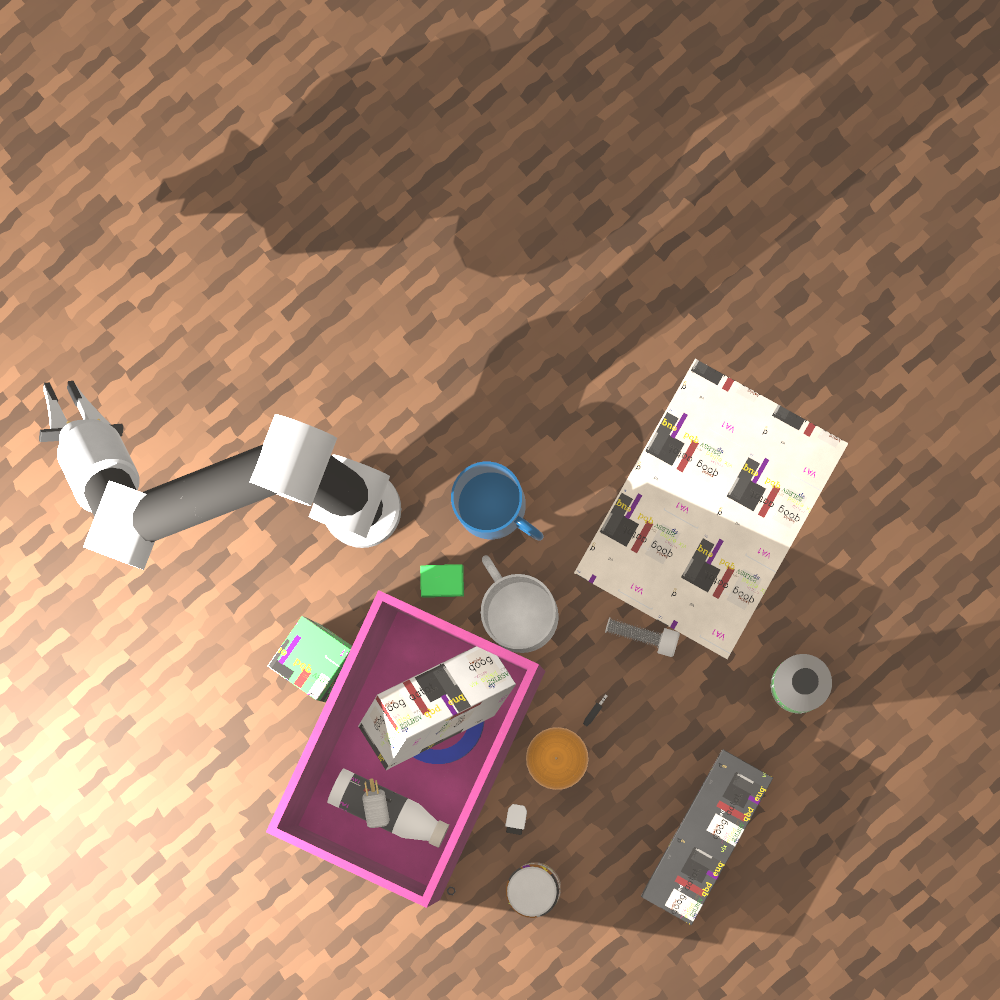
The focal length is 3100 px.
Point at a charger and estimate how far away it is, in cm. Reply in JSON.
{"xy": [375, 806], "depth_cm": 362.4}
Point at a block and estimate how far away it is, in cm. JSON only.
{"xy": [442, 580], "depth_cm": 369.2}
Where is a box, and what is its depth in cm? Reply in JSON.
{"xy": [706, 837], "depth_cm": 360.5}
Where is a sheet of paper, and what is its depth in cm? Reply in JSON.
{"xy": [711, 508], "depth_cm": 371.3}
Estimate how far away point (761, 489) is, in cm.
371.2
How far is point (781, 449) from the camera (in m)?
3.72
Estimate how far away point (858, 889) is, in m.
3.66
